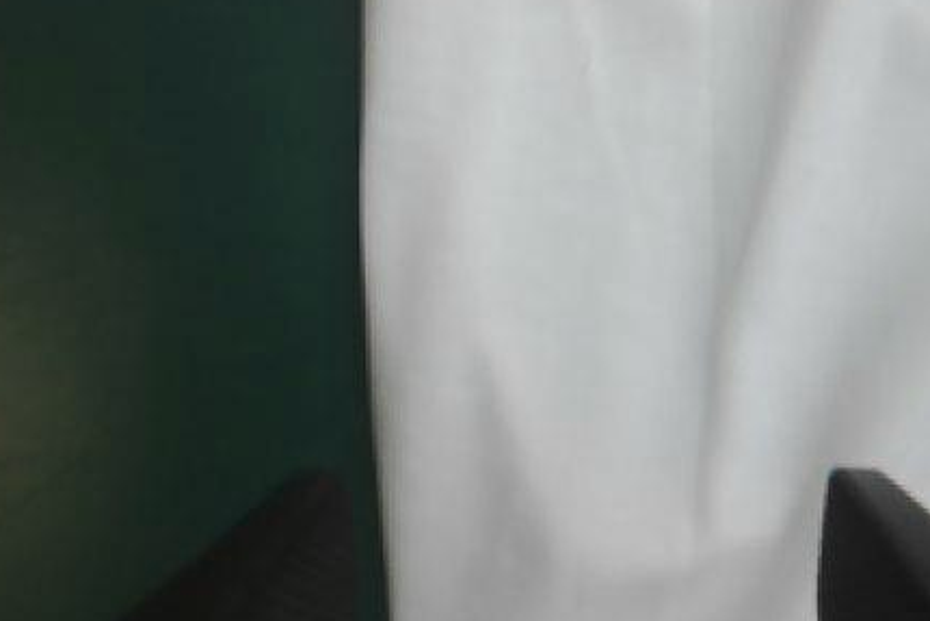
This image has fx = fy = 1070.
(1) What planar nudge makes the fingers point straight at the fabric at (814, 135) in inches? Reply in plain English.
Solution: 2.2 inches right and 0.3 inches up, roughly.
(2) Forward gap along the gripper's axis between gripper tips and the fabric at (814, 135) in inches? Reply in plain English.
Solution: 6.2 inches forward.
